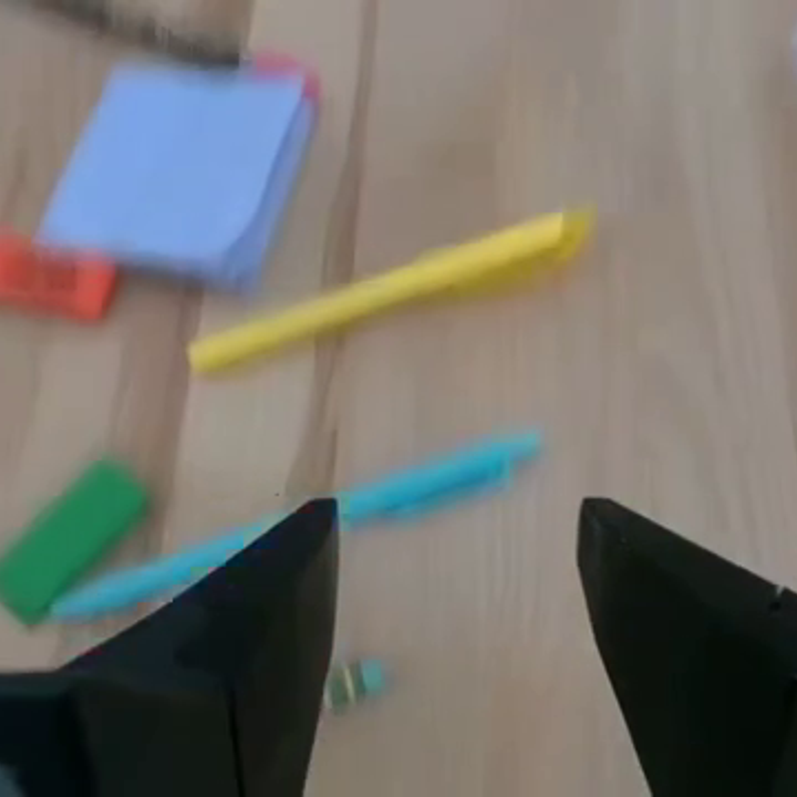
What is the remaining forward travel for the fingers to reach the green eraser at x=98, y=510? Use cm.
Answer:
8.3cm
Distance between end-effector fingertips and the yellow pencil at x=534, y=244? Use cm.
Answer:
14.2cm
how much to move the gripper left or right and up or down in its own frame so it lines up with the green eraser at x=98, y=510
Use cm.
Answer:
Left by 9.3cm, down by 4.5cm
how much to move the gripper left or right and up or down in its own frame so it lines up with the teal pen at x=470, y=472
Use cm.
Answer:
Right by 1.3cm, down by 3.7cm
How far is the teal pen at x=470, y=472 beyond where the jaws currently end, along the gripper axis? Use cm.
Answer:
9.2cm
